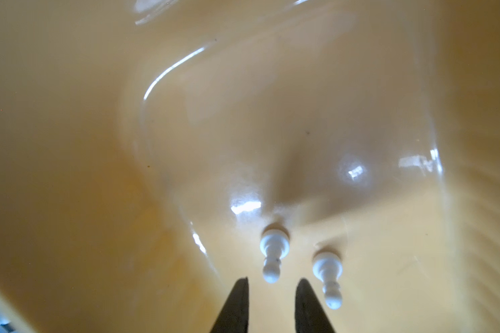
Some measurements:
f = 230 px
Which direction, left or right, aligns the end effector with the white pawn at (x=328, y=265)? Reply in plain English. Measured against the claw, the white pawn at (x=328, y=265) lies right.
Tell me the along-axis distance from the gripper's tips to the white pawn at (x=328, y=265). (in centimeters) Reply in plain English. The forward distance from the fingertips along the tool axis to the white pawn at (x=328, y=265) is 2.1cm.
